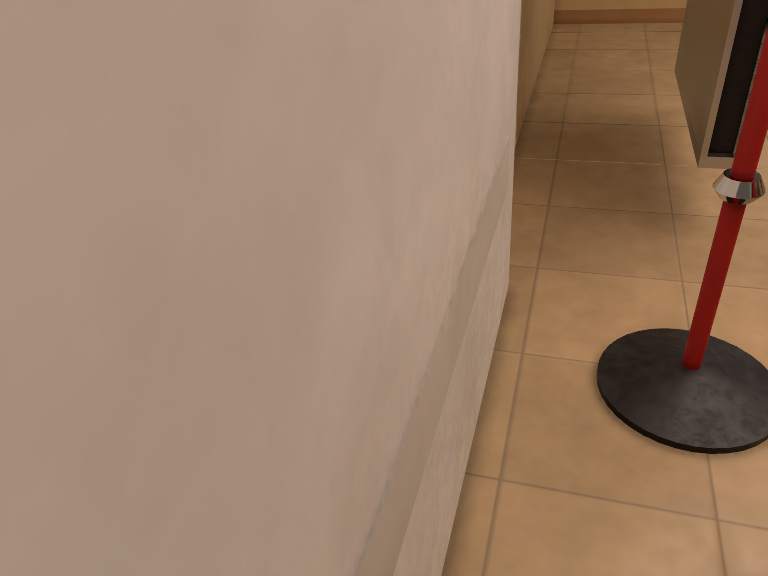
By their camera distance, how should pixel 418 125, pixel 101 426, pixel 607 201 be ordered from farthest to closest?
pixel 607 201 → pixel 418 125 → pixel 101 426

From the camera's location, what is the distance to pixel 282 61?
1.247ft

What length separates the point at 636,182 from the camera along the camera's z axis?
2.600 m

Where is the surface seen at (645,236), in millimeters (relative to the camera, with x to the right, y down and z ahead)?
(933, -184, 2256)

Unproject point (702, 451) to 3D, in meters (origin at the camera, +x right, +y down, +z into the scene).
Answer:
(0.738, 0.379, 1.466)

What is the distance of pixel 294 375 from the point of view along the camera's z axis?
1.465ft

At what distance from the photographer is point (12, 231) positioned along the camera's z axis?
0.209 metres

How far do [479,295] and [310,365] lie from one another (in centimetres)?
93.6

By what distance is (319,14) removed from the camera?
16.70 inches

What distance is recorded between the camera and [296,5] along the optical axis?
1.280ft

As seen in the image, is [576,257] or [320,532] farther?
[576,257]

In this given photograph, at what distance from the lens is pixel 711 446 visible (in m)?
1.456

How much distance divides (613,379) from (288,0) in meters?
1.481

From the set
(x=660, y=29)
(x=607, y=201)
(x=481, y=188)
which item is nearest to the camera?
(x=481, y=188)

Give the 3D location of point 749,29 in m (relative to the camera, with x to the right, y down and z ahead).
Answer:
(1.061, -0.751, 1.837)

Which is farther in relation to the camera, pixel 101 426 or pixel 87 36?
pixel 101 426

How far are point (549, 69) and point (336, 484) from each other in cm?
384.3

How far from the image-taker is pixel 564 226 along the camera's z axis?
2.355m

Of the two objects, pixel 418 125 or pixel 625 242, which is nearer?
pixel 418 125

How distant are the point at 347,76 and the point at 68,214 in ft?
0.986

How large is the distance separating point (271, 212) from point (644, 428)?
4.521ft

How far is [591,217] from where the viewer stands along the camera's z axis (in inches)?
94.28

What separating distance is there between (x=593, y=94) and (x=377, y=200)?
3280 millimetres
